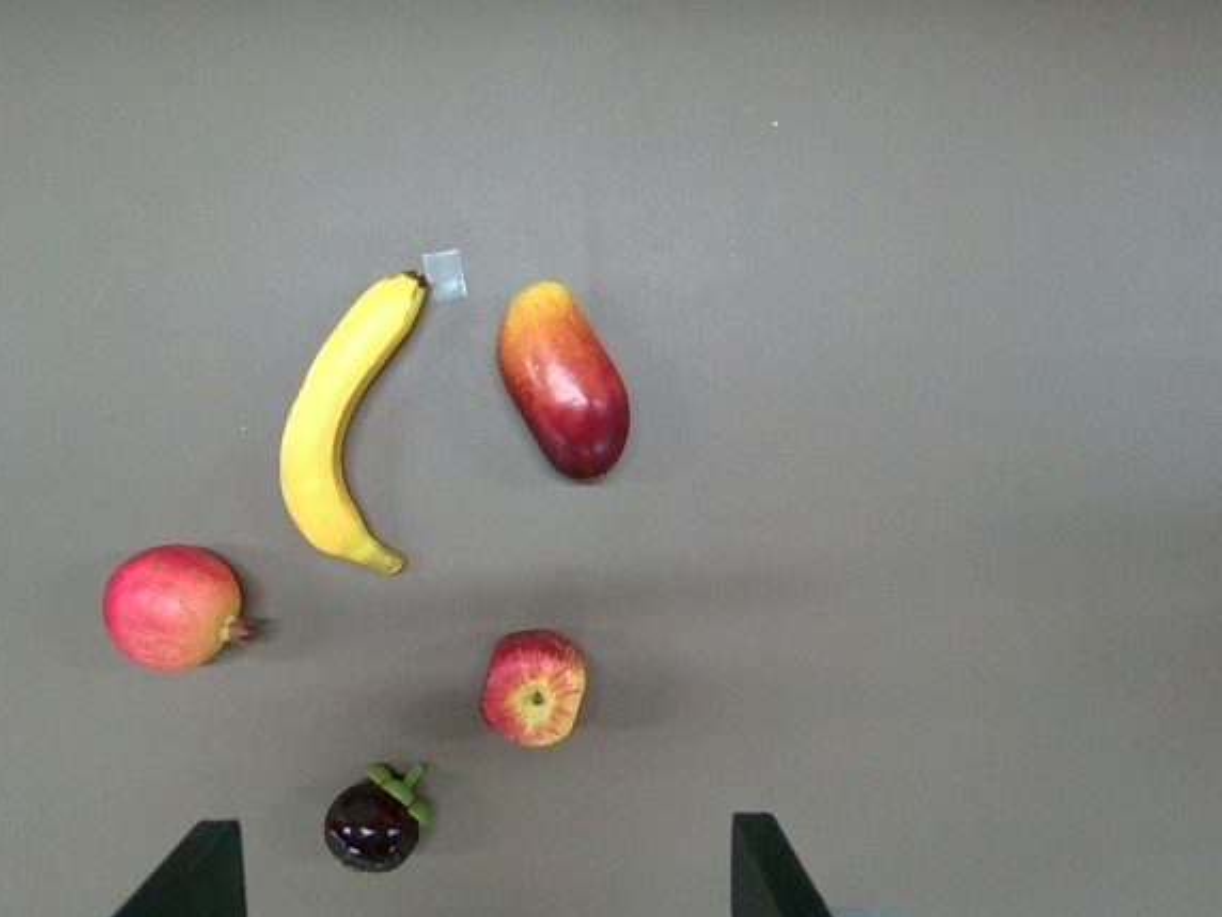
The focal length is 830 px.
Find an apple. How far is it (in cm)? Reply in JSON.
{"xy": [535, 674], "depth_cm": 49.5}
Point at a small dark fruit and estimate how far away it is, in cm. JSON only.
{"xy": [374, 821], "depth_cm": 52.0}
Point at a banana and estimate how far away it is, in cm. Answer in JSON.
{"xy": [379, 319], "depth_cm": 49.7}
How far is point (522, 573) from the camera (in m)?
0.551
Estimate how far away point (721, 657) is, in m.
0.561
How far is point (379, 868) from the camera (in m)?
0.528
